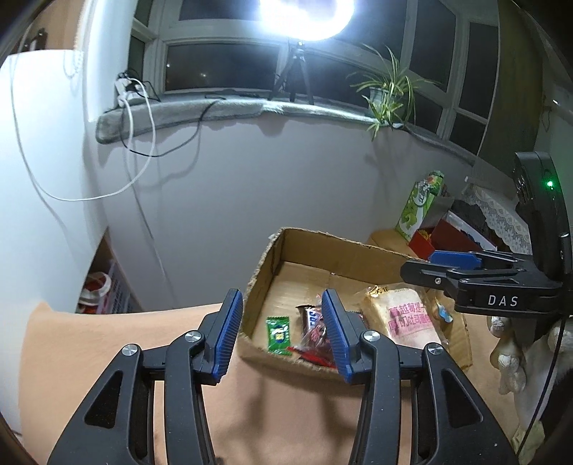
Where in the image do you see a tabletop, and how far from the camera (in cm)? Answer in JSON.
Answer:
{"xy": [107, 339], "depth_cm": 17.8}

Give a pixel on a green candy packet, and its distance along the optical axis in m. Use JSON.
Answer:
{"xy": [278, 336], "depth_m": 0.226}

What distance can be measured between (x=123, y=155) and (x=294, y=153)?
46.3 cm

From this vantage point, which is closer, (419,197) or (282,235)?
(282,235)

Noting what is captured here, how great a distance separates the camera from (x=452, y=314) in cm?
21.6

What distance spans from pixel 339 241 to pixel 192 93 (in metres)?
1.184

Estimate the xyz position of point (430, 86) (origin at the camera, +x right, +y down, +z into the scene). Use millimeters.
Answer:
(1235, -1262, 1190)

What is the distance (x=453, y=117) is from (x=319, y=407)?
7.781 feet

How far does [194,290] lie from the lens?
30.92 inches

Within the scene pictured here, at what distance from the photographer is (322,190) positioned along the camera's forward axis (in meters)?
0.671

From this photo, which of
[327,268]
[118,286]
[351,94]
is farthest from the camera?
[351,94]

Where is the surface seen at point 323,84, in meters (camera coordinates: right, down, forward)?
(0.254, -0.955, 1.109)

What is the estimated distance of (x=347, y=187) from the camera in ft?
2.279

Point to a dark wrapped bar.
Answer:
[312, 318]

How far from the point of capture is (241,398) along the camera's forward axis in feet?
0.561

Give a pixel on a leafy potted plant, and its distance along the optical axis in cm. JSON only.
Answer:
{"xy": [387, 93], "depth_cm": 49.2}

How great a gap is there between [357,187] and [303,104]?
338 mm

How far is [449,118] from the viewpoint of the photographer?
1.388 meters

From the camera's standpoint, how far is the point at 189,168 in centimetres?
51.1

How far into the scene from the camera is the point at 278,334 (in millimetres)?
228

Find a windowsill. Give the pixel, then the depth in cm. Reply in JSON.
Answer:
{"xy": [214, 111], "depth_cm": 43.7}

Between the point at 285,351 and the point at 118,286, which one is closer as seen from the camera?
the point at 285,351
